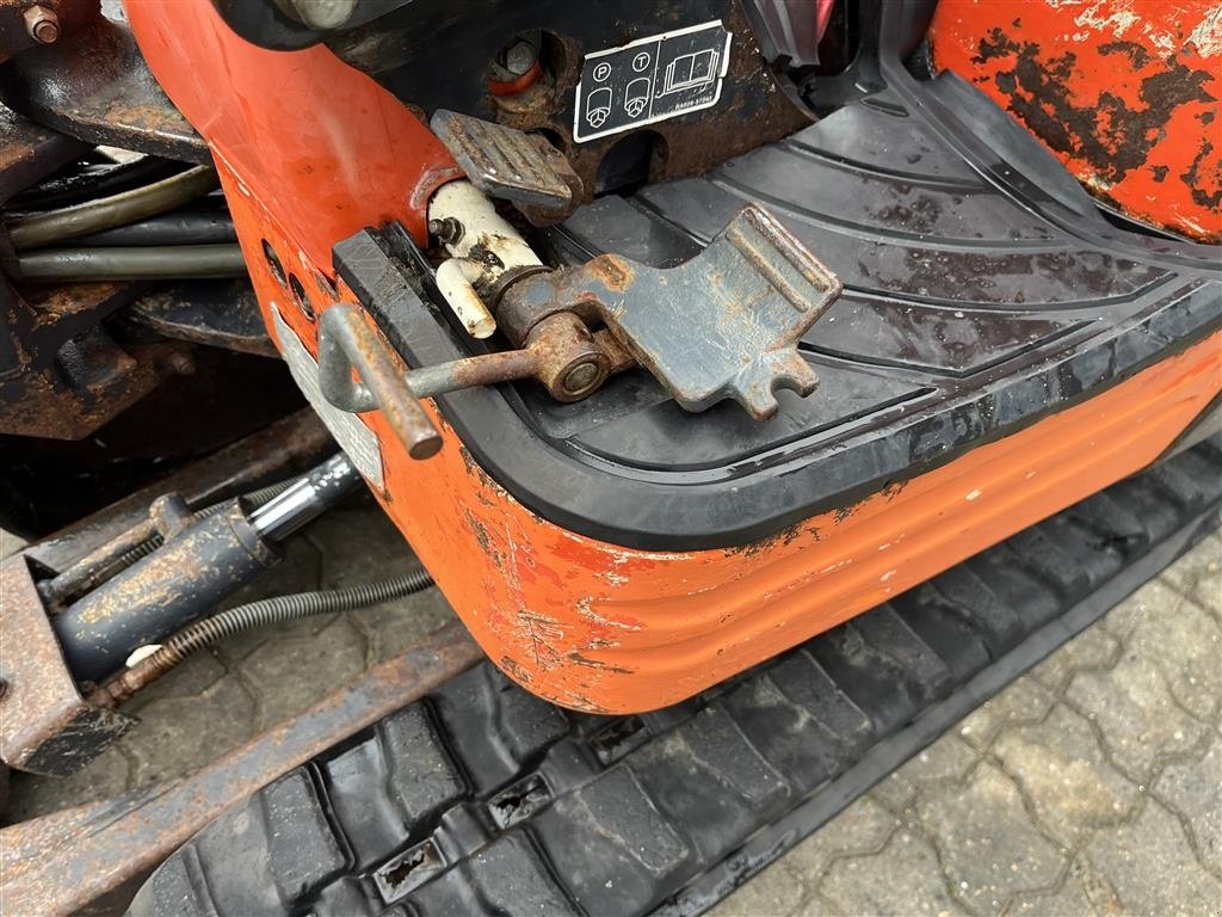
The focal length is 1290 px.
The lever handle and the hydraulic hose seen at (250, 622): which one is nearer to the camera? the lever handle
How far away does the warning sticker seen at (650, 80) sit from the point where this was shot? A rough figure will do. 89cm
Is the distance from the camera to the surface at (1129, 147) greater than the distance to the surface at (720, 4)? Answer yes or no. yes
